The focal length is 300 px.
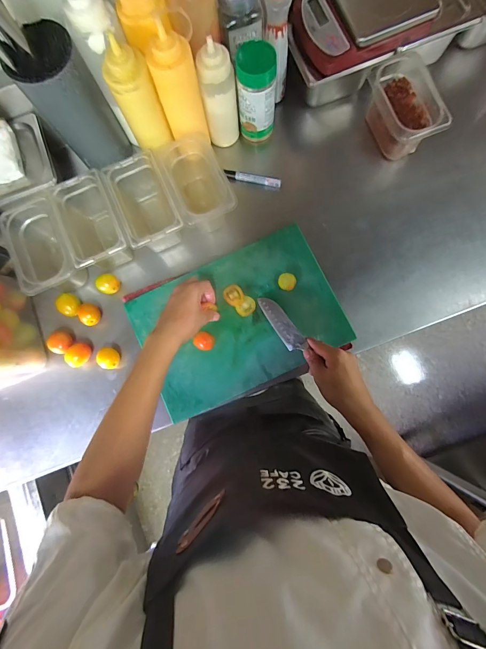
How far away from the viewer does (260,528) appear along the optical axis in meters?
0.273

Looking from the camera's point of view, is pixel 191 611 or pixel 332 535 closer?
pixel 191 611

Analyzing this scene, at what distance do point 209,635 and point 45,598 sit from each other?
16.0 cm

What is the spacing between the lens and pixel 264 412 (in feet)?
2.134

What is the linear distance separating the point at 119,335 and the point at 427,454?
1491 mm

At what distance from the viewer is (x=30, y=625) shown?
0.775 ft

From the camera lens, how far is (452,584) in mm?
228

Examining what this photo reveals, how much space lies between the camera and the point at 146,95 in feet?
1.634

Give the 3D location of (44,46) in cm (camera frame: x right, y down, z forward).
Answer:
(-29.8, -41.7, 45.3)

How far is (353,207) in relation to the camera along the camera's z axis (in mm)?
634

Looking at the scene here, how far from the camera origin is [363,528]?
0.260m

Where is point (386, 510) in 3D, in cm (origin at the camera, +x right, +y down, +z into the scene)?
(14.1, 18.2, 29.6)

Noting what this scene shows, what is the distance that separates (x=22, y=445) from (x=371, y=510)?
25.19 inches

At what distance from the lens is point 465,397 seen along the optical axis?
1423 mm

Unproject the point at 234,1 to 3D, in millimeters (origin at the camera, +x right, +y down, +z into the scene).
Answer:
(-14, -521, 487)

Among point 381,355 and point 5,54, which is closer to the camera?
point 5,54

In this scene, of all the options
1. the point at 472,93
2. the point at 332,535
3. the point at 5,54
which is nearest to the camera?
the point at 332,535

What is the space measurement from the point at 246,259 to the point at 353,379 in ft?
1.005

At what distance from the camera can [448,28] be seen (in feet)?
1.913

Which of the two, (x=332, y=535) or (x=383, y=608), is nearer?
(x=383, y=608)

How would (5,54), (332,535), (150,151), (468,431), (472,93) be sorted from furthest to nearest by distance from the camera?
(468,431) → (472,93) → (150,151) → (5,54) → (332,535)

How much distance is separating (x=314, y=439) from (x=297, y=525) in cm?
20.2

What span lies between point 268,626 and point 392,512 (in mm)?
169
